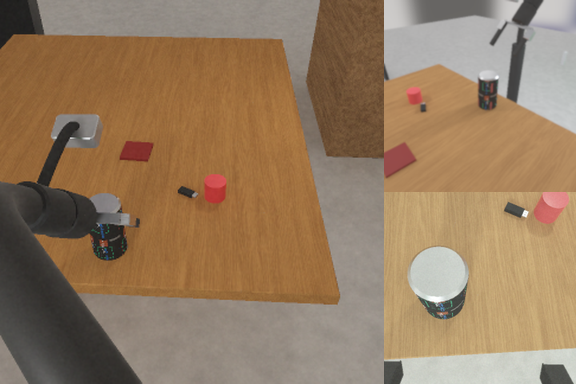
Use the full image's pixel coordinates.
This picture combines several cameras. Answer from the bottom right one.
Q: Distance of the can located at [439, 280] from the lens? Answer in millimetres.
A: 210 mm
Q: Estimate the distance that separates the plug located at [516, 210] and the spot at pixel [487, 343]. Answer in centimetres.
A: 25.1 cm
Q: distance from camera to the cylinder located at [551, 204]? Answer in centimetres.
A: 35.6 cm
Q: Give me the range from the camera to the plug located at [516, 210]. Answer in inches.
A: 15.2 in
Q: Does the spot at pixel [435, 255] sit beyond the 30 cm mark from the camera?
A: No
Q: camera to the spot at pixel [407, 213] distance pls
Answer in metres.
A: 0.370 m
